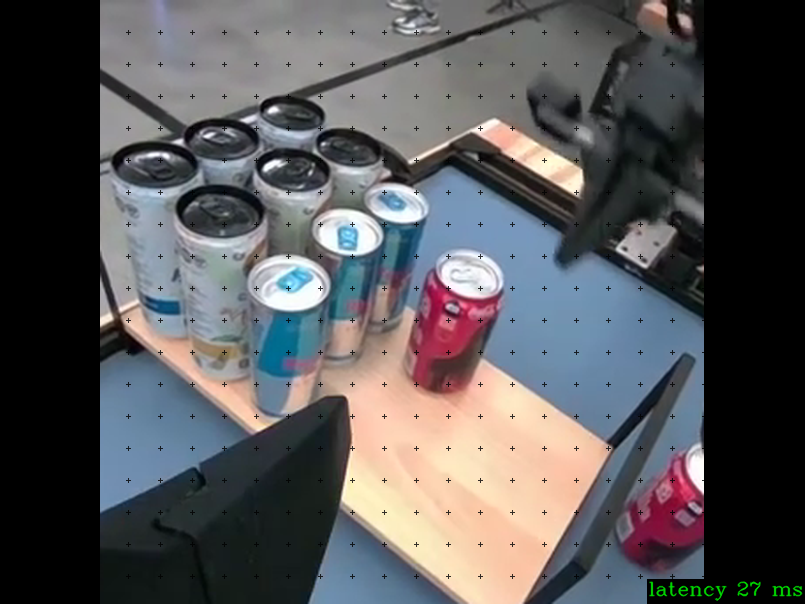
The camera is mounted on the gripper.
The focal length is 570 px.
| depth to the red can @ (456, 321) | 44.8 cm. |
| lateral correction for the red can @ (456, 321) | Left. |
